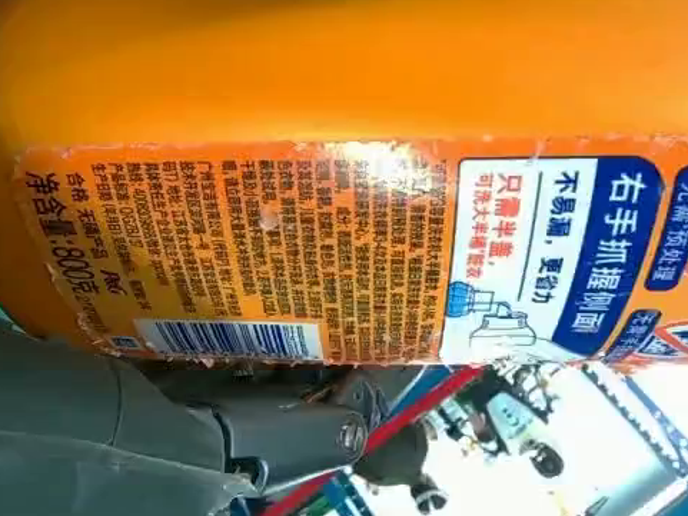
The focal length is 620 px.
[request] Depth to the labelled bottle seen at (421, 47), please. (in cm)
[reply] 10.3cm, roughly.
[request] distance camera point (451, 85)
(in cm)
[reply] Depth: 10.3cm.
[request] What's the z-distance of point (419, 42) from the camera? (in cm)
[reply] It's 10.3cm away.
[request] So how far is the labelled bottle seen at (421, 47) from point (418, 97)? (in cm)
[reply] It's about 0.8cm.
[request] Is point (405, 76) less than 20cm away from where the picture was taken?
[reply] yes
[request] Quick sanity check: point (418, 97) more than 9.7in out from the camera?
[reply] no
